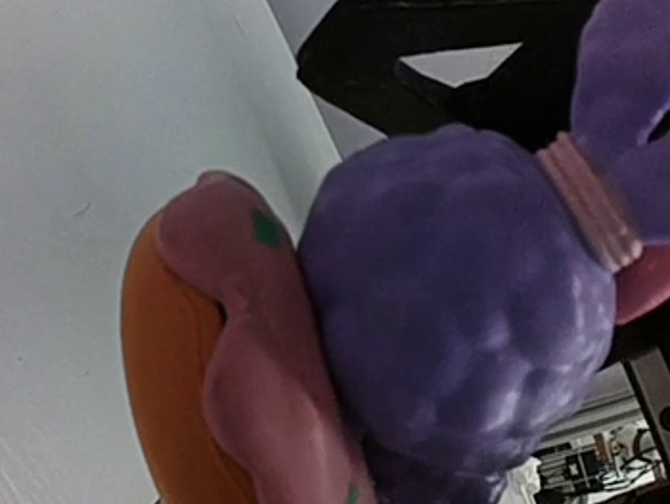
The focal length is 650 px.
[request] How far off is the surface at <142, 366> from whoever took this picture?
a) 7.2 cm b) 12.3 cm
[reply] a
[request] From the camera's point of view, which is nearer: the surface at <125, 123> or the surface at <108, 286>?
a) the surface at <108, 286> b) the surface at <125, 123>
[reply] a
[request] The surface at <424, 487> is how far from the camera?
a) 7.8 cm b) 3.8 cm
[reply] a
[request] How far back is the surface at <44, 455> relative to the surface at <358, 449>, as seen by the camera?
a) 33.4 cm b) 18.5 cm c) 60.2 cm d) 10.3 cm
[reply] b
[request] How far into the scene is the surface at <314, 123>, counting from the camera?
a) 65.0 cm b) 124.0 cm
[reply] a
